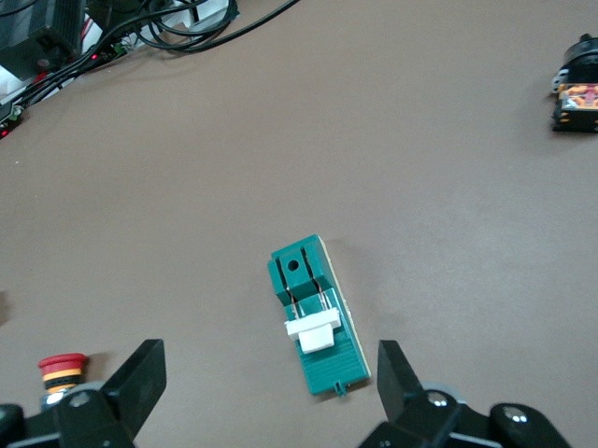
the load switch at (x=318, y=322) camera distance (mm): 252
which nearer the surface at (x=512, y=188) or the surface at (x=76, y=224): surface at (x=512, y=188)
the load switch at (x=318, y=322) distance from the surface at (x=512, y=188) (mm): 192
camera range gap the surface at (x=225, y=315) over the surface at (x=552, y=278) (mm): 73
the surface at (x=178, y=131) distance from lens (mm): 444
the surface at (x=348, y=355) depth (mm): 257
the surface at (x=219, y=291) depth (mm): 344
